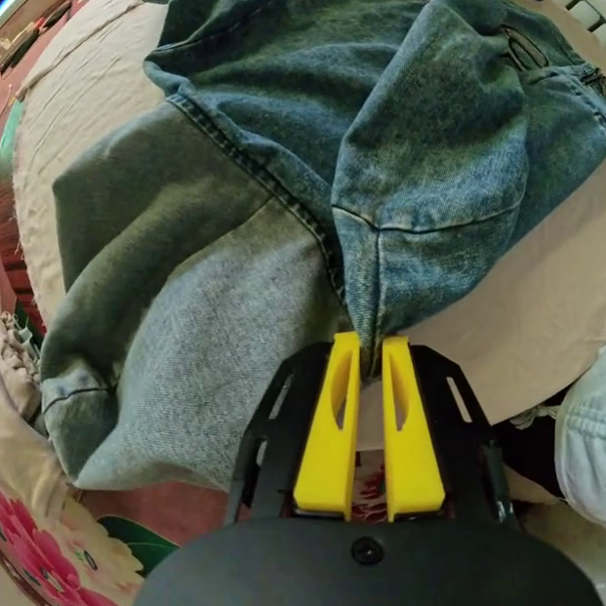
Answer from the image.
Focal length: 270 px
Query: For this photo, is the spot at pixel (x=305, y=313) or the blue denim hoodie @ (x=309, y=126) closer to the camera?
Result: spot at pixel (x=305, y=313)
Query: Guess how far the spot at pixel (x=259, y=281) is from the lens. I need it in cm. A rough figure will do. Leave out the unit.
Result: 16
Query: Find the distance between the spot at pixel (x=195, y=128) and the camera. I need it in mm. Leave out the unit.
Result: 149
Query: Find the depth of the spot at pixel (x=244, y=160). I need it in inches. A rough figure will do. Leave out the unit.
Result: 6
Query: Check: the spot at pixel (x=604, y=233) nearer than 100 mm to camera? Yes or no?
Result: No
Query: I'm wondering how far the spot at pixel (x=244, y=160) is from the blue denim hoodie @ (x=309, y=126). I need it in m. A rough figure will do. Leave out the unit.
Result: 0.06
